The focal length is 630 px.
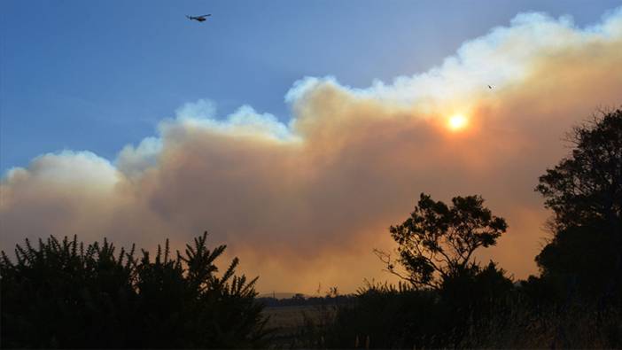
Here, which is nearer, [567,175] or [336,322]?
[336,322]

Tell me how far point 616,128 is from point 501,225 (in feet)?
37.7

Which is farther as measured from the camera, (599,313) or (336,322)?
(599,313)

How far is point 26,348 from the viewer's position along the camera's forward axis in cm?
626

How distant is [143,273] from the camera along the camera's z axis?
22.2 ft

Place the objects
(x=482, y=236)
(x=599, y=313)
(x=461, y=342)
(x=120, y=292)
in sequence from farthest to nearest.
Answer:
(x=482, y=236), (x=599, y=313), (x=461, y=342), (x=120, y=292)

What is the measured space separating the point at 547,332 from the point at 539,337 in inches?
26.0

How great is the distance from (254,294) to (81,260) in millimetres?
2041

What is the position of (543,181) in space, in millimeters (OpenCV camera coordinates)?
(11869, 317, 32125)

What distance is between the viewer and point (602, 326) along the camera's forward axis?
52.9 feet

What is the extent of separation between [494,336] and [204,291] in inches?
286

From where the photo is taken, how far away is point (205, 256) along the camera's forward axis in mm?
7086

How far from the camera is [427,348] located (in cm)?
1272

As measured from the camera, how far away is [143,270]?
22.5 ft

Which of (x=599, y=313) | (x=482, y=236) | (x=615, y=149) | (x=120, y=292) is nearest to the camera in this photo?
(x=120, y=292)

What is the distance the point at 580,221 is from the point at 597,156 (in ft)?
10.7

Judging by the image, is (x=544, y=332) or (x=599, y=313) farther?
(x=599, y=313)

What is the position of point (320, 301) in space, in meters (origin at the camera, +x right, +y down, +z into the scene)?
(0.20, 2.78, 13.81)

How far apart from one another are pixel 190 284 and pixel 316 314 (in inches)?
260

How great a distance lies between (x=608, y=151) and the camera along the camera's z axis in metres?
29.6

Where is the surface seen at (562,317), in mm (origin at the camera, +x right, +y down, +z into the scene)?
(6403, 3636, 16047)

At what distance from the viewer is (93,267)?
715 cm

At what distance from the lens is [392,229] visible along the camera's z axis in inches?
1633
